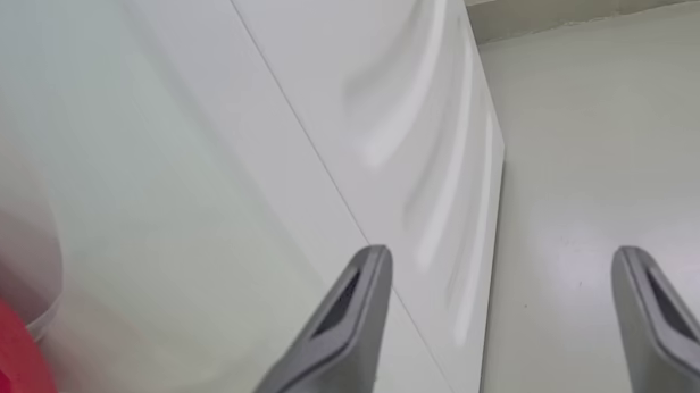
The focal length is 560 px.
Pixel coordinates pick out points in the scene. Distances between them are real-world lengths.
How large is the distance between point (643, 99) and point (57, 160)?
26.99 inches

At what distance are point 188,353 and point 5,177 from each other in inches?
4.95

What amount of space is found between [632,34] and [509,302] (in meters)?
0.55

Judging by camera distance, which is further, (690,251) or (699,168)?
(699,168)

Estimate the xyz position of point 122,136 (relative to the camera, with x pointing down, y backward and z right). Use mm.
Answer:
(-22, -234, -83)

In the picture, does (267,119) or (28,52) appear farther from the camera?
(267,119)

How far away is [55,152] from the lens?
25.0 centimetres

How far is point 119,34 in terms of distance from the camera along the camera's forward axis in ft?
0.67

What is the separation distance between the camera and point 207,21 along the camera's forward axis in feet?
0.74

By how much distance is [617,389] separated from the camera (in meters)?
0.43

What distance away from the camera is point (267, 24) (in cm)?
26.3

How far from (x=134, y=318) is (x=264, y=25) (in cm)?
17.1

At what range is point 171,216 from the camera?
25.9 cm

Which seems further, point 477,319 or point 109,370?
point 477,319

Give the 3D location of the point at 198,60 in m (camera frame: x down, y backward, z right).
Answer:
(-0.049, -0.221, -0.053)

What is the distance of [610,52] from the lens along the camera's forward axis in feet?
2.69

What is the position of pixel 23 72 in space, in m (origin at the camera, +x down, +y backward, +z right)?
(-0.043, -0.225, -0.111)

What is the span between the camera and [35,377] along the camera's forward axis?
343mm

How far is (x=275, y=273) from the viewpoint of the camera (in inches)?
10.64

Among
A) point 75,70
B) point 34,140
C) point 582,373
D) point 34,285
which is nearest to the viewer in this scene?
point 75,70

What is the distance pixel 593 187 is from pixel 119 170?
52.2 cm

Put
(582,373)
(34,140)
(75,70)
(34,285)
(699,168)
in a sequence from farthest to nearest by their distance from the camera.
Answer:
(699,168)
(582,373)
(34,285)
(34,140)
(75,70)

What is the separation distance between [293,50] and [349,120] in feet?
0.18
